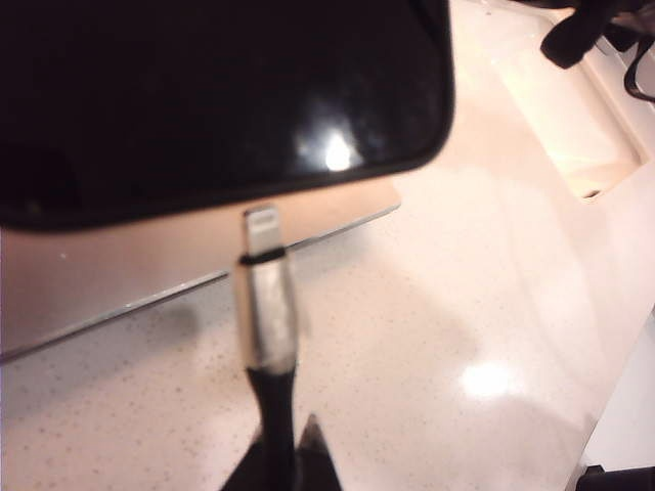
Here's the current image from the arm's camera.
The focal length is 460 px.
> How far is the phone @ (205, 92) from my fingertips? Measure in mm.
68 mm
